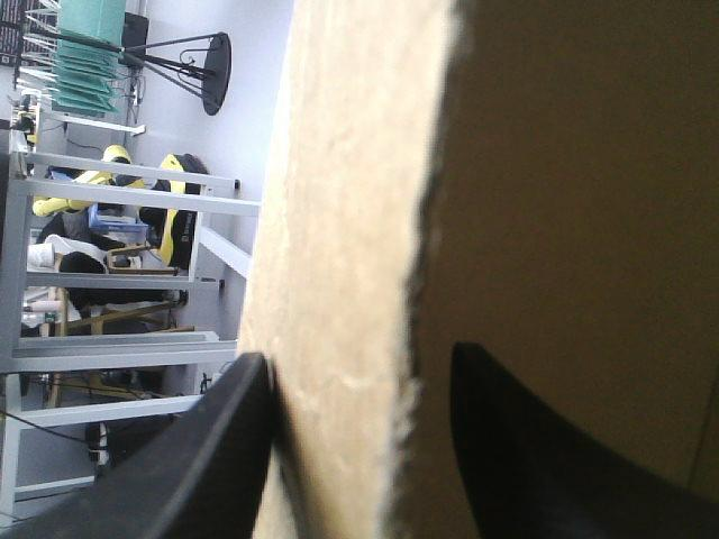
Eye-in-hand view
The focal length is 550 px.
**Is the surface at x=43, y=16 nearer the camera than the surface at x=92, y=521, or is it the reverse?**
the surface at x=92, y=521

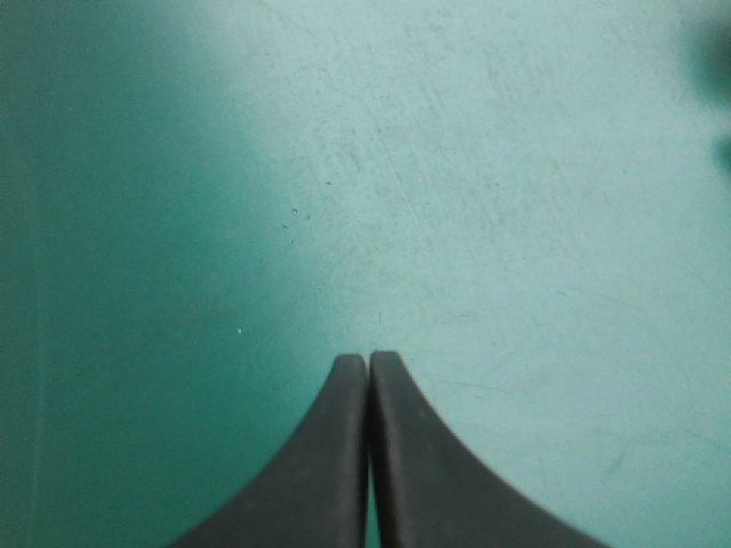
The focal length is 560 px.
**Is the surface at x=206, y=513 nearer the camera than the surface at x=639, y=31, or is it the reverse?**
the surface at x=206, y=513

